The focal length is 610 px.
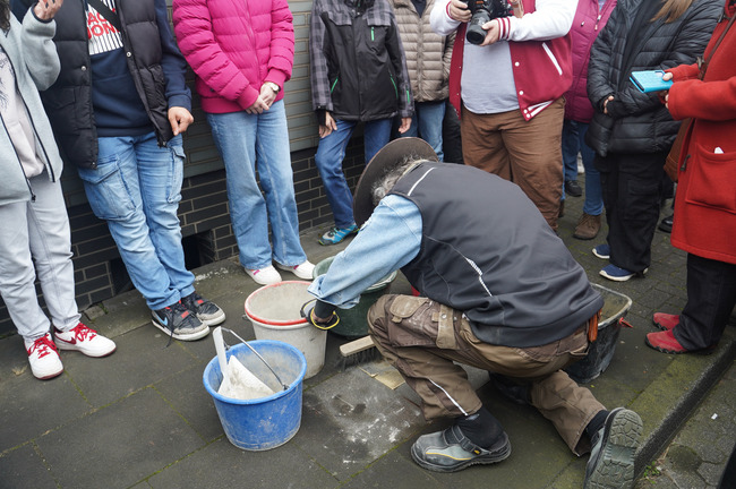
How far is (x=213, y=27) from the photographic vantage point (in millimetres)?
3873

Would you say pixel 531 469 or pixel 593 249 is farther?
pixel 593 249

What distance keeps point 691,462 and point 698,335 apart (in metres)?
0.83

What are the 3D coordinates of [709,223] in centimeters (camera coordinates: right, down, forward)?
(187, -11, 336)

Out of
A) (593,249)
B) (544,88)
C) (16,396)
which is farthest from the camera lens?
(593,249)

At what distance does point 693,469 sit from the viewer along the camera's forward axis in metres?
3.02

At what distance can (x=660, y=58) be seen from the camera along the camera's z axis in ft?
13.0

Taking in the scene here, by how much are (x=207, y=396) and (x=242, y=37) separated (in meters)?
2.23

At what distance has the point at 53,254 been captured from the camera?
11.5ft

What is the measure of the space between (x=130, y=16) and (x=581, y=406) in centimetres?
313

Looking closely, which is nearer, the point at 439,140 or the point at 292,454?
the point at 292,454

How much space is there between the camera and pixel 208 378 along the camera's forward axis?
2885 mm

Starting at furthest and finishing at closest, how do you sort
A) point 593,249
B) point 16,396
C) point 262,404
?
1. point 593,249
2. point 16,396
3. point 262,404

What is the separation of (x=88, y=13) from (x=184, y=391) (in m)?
2.13

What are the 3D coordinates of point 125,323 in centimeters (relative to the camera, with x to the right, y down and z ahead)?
(-161, 52, 406)

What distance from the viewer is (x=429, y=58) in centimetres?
517

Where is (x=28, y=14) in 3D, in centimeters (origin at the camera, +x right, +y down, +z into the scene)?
(-163, -111, 295)

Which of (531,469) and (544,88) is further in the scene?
(544,88)

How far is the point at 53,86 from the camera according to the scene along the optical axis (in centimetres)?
332

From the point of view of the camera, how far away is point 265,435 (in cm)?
288

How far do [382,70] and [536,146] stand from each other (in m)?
1.36

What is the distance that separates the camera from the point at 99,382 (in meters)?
3.49

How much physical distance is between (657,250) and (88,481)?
449 cm
